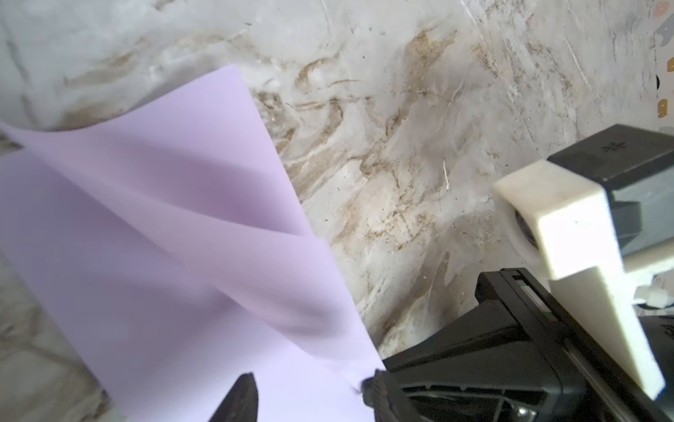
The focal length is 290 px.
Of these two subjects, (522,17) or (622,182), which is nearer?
(622,182)

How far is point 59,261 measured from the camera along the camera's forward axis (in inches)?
3.53

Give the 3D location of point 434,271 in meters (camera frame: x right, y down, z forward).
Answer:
(0.061, 0.037, 0.190)

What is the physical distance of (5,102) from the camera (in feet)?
0.281

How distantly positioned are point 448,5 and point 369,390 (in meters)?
0.229

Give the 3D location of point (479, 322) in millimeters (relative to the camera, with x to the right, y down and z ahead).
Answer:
(71, 53, 149)

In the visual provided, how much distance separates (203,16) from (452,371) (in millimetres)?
179

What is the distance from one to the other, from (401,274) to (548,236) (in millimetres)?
87

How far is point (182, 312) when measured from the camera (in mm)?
102

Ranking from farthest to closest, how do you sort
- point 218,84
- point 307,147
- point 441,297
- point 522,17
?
point 522,17 > point 441,297 > point 307,147 > point 218,84

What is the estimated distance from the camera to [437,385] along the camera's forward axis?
0.447ft

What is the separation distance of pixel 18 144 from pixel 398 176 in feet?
0.537

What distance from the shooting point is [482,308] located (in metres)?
0.156

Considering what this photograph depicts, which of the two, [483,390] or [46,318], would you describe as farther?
[483,390]

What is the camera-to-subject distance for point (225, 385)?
11.1cm

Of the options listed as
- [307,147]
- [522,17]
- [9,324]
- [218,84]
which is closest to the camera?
[9,324]

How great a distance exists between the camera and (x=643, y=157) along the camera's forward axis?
0.305ft

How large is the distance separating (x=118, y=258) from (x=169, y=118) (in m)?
0.051

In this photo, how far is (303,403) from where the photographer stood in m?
0.131

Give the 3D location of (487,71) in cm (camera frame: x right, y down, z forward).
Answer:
(11.1, -9.7, 23.1)

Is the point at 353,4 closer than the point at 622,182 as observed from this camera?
No

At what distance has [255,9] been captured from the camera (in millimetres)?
133

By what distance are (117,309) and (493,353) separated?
15.4 cm
